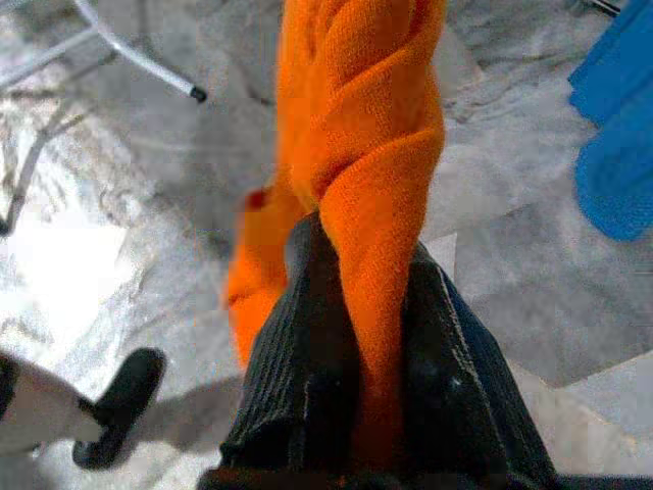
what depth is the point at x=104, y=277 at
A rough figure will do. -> 31 inches
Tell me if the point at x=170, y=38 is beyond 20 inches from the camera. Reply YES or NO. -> YES
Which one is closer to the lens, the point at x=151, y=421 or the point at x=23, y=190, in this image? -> the point at x=151, y=421
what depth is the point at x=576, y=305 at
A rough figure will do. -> 28 inches
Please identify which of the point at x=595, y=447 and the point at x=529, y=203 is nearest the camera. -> the point at x=595, y=447
